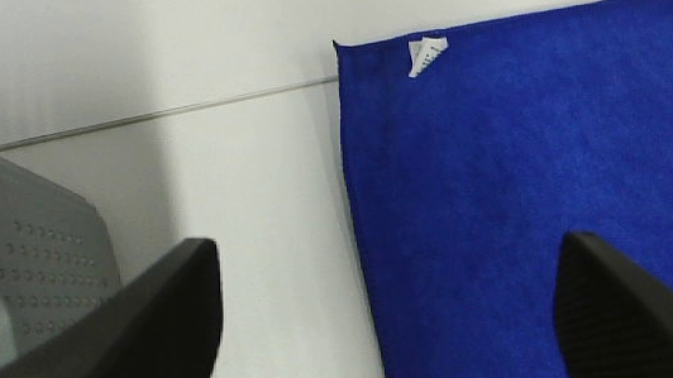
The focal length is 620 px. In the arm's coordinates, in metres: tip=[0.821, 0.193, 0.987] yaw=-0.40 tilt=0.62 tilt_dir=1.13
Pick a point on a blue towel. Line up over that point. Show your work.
Blue towel: pixel (629, 119)
Going straight down, the gripper lands at: (362, 279)
Offset right in the picture ≈ 0.169 m
Offset up in the picture ≈ 0.101 m
Picture right, in the arm's axes = (cos(yaw), sin(yaw)) = (cos(-0.40), sin(-0.40)) = (0.921, -0.389)
Picture up, in the arm's axes = (-sin(yaw), cos(yaw)) = (0.389, 0.921)
Move = offset right × picture right + offset up × picture up = 0.169 × (0.921, -0.389) + 0.101 × (0.389, 0.921) = (0.195, 0.027) m
Goal = tip + move = (0.821, 0.193) + (0.195, 0.027) = (1.016, 0.220) m
Distance to move = √(0.195² + 0.027²) = 0.197 m
Lined up already (within 0.02 m)? 0.197 ≥ 0.02, so no
